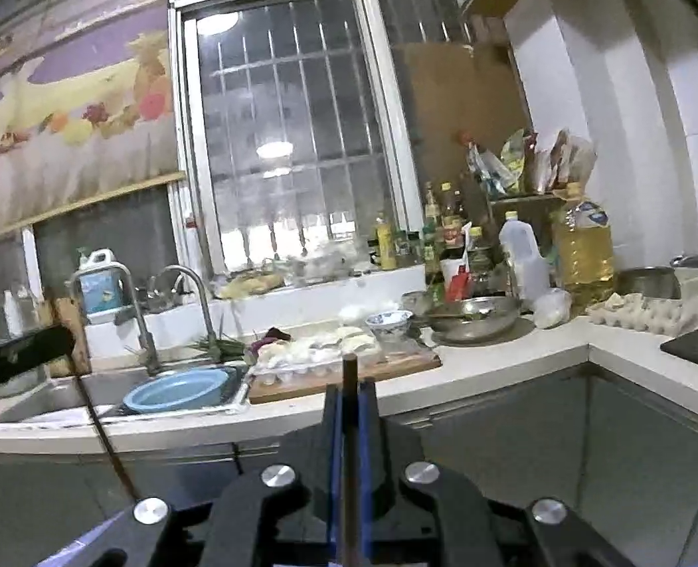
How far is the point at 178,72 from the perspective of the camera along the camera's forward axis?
122.0cm

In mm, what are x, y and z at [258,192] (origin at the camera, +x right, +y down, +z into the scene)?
(-323, -326, 1408)

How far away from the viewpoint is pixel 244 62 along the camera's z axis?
4.517 feet

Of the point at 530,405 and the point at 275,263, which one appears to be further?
the point at 275,263

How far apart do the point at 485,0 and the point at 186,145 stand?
1.14 m

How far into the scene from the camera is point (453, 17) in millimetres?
1377

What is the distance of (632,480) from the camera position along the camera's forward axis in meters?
0.60

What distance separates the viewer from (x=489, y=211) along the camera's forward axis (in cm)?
110.2

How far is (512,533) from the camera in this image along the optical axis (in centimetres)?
6.1

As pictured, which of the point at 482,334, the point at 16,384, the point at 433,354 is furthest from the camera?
the point at 16,384

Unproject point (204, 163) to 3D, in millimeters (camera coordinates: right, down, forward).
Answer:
(-498, -416, 1308)

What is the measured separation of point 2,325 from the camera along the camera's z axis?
1.19 m

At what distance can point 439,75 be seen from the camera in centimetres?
129.7

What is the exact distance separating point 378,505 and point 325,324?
112.3 centimetres

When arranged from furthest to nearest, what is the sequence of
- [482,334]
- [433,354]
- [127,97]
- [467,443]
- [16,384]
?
[127,97] → [16,384] → [482,334] → [433,354] → [467,443]

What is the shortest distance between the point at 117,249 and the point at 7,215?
0.54 metres

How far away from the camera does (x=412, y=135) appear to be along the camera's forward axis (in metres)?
1.30

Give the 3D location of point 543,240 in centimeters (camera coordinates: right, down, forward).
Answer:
(55.8, -12.8, 107.7)

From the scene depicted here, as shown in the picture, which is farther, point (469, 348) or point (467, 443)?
point (469, 348)

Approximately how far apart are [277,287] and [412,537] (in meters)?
1.22

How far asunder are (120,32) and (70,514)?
5.201 ft

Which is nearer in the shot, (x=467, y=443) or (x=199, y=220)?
(x=467, y=443)

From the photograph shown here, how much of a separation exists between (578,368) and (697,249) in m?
0.57
